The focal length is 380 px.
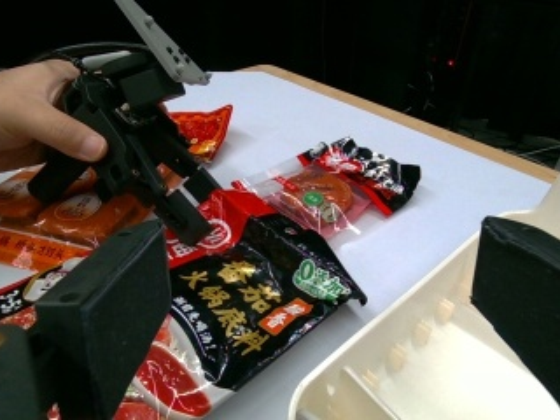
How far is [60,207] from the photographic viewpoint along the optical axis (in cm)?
30.7

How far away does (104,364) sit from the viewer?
6.3 centimetres

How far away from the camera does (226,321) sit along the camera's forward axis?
8.65 inches

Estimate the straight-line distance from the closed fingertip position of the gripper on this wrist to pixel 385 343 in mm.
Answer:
117

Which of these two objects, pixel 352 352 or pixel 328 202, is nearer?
pixel 352 352

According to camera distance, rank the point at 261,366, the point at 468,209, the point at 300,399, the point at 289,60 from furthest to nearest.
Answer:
1. the point at 289,60
2. the point at 468,209
3. the point at 261,366
4. the point at 300,399

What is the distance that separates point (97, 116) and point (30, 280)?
11.2cm

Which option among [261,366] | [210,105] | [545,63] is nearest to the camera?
[261,366]

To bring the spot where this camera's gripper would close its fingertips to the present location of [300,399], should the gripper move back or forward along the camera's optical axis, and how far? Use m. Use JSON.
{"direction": "forward", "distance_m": 0.041}

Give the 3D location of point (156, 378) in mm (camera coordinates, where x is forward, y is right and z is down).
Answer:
(193, -62, 85)

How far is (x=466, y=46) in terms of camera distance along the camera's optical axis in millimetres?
1838

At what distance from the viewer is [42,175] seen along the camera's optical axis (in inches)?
11.39

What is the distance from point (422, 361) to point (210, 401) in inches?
4.84

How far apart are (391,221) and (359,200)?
1.30 inches

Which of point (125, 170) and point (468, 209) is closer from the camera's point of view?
point (125, 170)

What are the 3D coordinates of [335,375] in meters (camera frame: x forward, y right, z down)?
(0.171, 0.025, 0.075)

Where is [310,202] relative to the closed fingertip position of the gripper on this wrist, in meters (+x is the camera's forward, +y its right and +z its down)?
(0.205, 0.015, -0.013)

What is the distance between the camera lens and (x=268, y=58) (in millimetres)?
1544

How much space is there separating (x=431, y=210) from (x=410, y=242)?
53 millimetres

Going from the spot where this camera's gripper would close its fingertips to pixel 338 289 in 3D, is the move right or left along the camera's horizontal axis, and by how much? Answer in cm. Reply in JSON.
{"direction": "right", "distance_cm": 2.3}

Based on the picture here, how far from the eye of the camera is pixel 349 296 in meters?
0.222

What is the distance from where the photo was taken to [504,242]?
8.3 centimetres

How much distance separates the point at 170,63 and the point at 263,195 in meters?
0.134

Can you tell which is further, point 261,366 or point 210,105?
point 210,105

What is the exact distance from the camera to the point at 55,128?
24.3 centimetres

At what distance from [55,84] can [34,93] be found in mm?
15

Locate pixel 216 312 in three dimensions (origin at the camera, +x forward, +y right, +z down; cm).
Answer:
(22.4, -3.7, 6.0)
